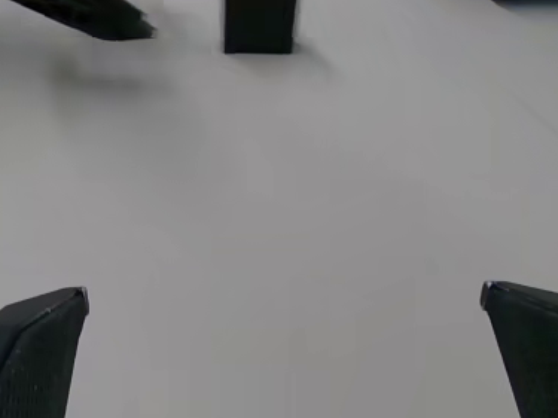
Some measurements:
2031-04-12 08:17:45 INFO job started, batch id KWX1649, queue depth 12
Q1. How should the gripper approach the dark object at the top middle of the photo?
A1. Move forward slowly, jaws open.

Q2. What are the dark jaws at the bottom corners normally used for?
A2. They are normally used to grasp and hold objects.

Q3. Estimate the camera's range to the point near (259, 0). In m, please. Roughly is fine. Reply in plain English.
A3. In camera coordinates, the point near (259, 0) has a depth of 0.33 m.

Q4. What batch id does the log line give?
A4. The batch id in the log line is KWX1649.

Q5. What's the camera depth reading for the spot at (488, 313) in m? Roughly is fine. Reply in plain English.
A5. The image puts the spot at (488, 313) at a depth of 0.11 m.

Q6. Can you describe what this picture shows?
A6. It shows a mostly bare pale grey-white surface with two dark gripper jaws at the bottom corners and some dark objects partly in view along the top edge.

